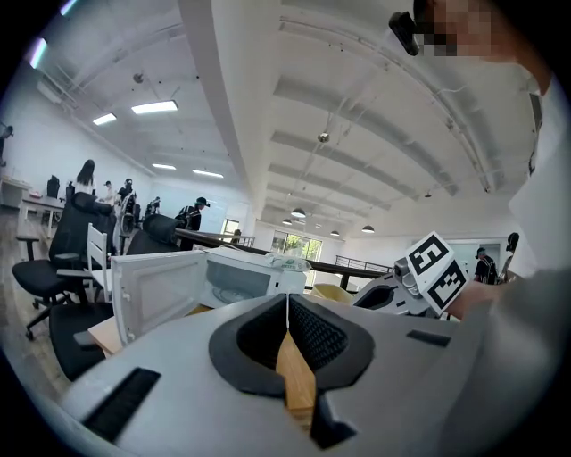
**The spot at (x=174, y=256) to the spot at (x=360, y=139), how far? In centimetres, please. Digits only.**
362

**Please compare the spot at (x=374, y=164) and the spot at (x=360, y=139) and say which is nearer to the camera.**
spot at (x=360, y=139)

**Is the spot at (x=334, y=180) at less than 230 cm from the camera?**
No.

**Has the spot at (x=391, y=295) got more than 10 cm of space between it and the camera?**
Yes.

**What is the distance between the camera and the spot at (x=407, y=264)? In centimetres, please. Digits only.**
16

